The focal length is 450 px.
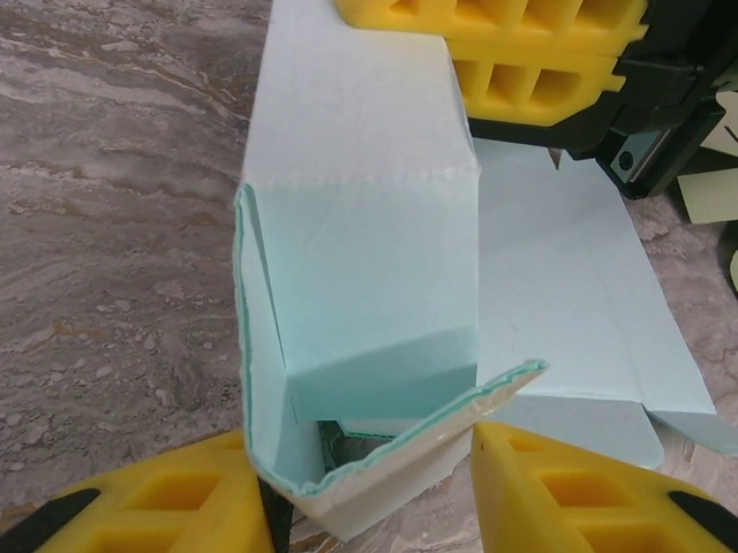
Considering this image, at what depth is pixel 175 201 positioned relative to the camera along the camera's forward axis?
0.183 metres

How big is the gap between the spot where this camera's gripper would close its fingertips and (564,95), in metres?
0.092

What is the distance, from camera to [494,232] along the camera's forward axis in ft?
0.743

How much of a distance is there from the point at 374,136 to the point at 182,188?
0.455 feet

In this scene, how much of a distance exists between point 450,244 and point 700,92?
0.277ft

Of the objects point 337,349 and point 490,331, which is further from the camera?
point 490,331

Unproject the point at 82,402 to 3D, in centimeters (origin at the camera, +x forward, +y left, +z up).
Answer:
(13.5, 8.8, -3.8)

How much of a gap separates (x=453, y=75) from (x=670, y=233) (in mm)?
249

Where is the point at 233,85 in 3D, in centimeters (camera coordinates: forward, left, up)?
(23.1, 7.2, 9.8)

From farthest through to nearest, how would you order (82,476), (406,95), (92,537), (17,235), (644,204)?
(644,204)
(17,235)
(82,476)
(406,95)
(92,537)

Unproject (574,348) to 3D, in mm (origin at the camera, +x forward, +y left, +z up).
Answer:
(200, -89, -32)

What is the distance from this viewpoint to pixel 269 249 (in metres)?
0.072

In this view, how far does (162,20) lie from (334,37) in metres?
0.205

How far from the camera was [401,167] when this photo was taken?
0.231ft

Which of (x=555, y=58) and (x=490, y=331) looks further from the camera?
(x=490, y=331)

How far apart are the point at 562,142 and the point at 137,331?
0.469 feet

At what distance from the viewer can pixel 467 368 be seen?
0.085 metres

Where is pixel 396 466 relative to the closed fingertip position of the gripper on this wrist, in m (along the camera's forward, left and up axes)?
(-0.020, -0.002, 0.004)

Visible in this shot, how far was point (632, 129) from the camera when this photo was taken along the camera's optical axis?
0.374 ft

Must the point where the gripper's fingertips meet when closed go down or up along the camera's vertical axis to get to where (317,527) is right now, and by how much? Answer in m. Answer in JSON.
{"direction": "down", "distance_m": 0.040}

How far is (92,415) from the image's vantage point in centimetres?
13.4

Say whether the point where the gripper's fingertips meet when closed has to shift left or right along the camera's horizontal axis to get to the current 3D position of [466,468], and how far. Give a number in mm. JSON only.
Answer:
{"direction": "right", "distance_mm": 31}

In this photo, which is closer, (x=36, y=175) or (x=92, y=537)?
(x=92, y=537)

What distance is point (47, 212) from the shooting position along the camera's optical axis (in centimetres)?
16.4

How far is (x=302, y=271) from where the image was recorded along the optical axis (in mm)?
74

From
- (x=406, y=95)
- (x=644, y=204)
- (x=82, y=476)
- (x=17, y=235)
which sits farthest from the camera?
(x=644, y=204)

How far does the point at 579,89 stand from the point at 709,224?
253mm
